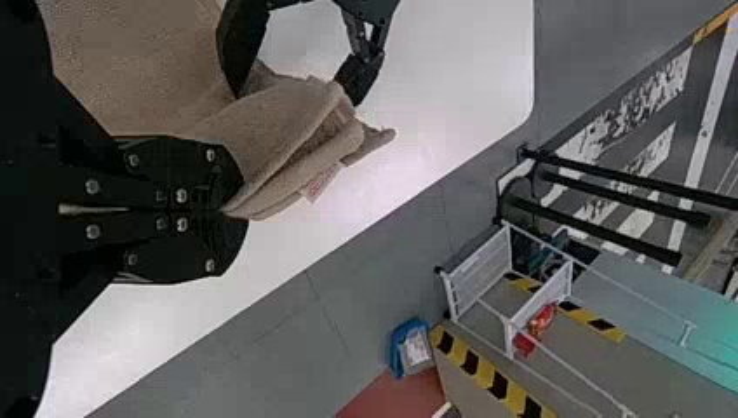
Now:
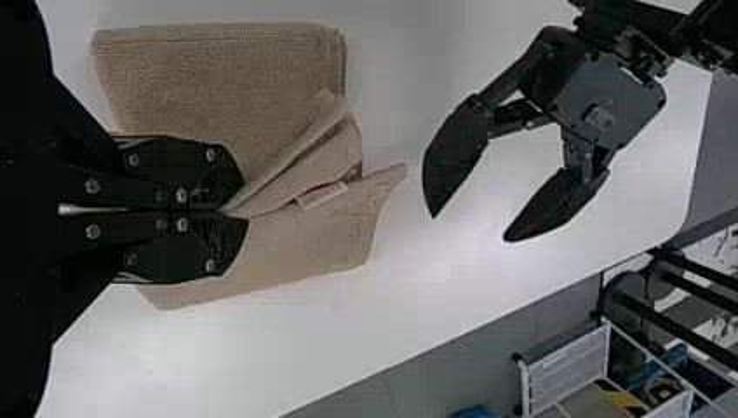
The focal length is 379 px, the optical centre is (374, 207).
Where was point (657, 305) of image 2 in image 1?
[542, 202]
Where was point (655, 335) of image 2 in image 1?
[544, 227]
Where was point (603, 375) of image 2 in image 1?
[509, 268]
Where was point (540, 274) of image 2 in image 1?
[427, 163]
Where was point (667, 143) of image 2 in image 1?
[507, 39]
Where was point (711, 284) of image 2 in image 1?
[581, 175]
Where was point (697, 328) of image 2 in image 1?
[575, 214]
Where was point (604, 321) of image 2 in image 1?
[504, 223]
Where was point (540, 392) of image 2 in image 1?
[463, 294]
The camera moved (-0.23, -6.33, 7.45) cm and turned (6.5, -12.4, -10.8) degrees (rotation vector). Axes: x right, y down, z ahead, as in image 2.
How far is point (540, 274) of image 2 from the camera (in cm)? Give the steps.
Same point in image 1: (427, 163)
Lens distortion: small
Corrected for the turn = (427, 163) rotated by (-6.5, 12.4, 10.8) degrees = (517, 224)
Disparity in y = 224 - 274 = -50 px
Pixels from centre = 224 - 207 = 17 px
Depth = (focal length · move down - pixels from centre · move ahead) / disparity = (379 · (-6.33) - 17 · 7.45) / (-50) = (-2399.07 - 126.65) / (-50) = -2525.72 / (-50) = 50.5 cm
